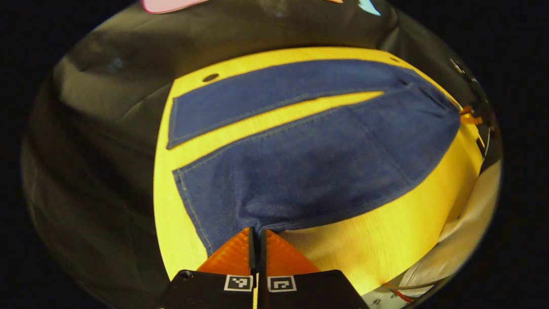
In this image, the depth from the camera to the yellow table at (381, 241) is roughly 5.2 in.
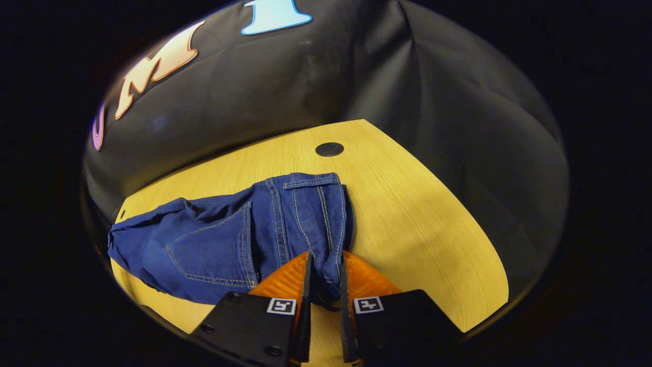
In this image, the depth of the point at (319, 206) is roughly 6.4 in.
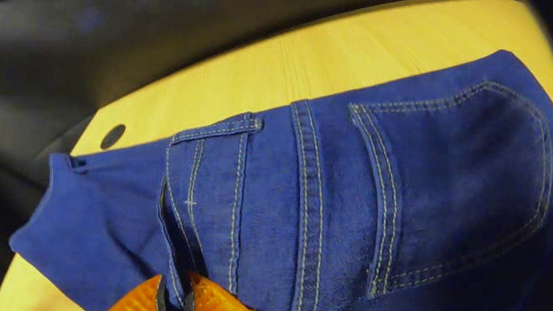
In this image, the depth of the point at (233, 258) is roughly 4.7 in.
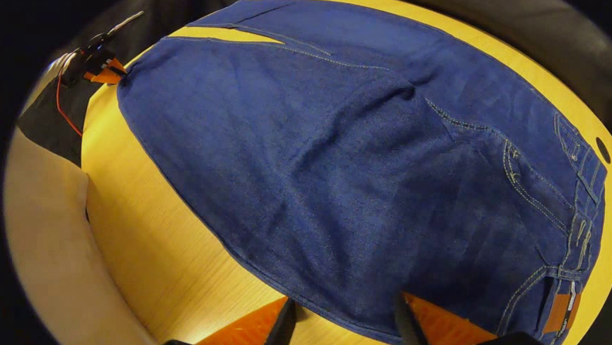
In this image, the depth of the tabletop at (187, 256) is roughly 6.2 in.
